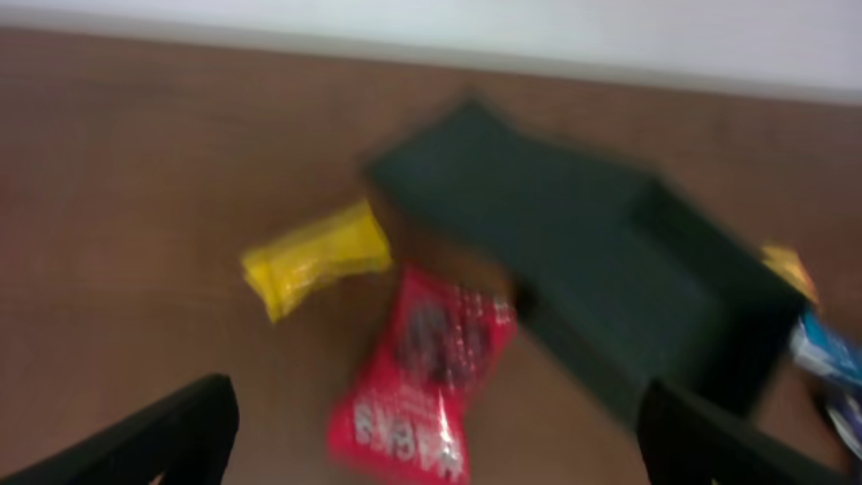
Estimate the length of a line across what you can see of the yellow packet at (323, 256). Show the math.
Actual size ≈ 12.6 cm
Opposite edges: (255, 289), (381, 230)
Size in pixels = √((381 - 255)² + (289 - 230)²) = 139 px
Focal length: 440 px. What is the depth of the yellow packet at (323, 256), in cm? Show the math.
Distance from the camera = focal length × actual size / size in pixels = 440 × 12.6 / 139 = 39.9 cm
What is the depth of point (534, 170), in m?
0.460
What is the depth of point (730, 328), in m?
0.451
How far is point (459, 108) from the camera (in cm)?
53.2
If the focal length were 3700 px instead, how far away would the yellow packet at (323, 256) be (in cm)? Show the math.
Distance from the camera = focal length × actual size / size in pixels = 3700 × 12.6 / 139 = 335.4 cm
